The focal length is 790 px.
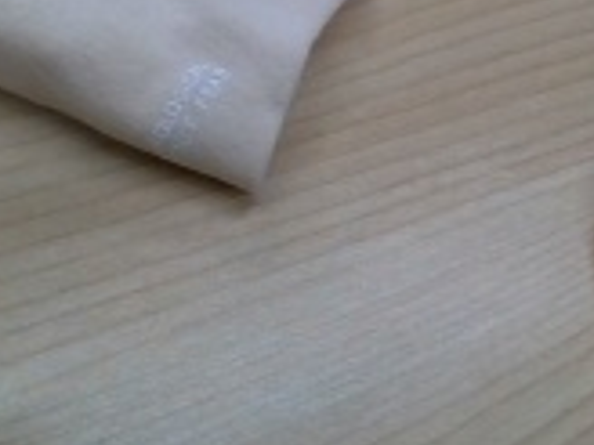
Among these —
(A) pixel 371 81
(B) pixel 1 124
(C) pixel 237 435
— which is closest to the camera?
(C) pixel 237 435

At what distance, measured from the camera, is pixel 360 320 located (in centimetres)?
14.0

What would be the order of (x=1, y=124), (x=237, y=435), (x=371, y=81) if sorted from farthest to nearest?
1. (x=371, y=81)
2. (x=1, y=124)
3. (x=237, y=435)

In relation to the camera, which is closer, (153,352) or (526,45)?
(153,352)

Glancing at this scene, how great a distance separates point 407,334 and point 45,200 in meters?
0.069

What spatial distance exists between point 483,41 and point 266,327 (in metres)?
0.093

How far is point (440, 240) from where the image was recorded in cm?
15.2

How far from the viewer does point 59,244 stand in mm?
138

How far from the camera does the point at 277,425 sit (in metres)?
0.128

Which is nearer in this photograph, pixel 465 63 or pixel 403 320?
pixel 403 320

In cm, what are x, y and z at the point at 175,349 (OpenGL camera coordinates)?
(-2.0, -2.1, -13.1)

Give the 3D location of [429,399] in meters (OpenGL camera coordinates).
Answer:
(0.022, -0.029, -0.135)

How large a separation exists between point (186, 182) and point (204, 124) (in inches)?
0.52

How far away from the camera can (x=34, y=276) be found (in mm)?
134

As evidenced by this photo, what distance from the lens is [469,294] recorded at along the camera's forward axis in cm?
14.7

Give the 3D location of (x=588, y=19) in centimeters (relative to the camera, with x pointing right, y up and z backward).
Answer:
(7.4, 5.1, -19.6)

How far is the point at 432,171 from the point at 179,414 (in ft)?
0.231

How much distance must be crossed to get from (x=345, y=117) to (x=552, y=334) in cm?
5.9

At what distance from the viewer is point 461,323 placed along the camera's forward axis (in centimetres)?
14.3

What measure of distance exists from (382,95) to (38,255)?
79mm

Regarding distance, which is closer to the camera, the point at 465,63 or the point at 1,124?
the point at 1,124

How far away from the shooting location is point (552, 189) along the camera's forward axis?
16.4cm

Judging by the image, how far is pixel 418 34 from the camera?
0.183 meters
